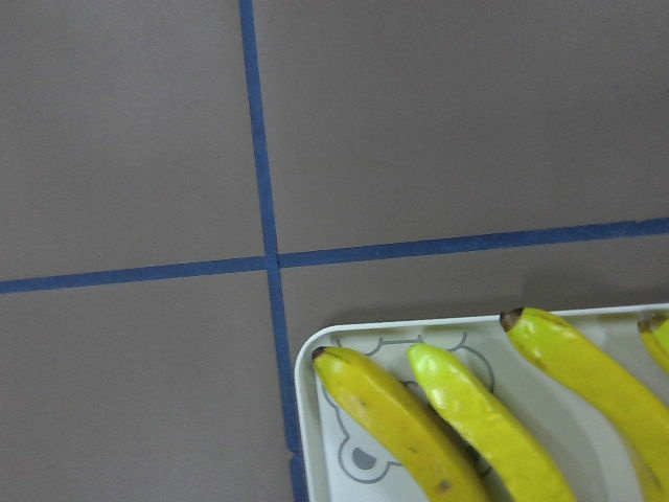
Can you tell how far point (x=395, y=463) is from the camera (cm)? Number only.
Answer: 32.9
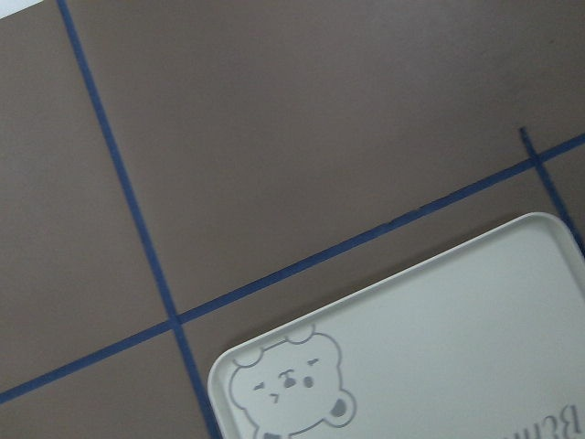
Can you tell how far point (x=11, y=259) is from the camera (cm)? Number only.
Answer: 43.9
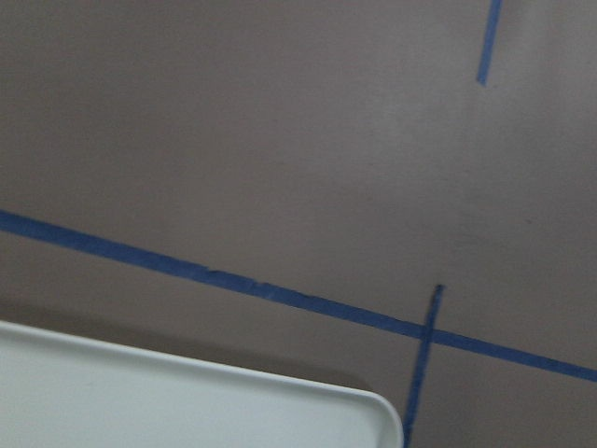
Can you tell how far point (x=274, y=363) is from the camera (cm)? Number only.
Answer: 26.5
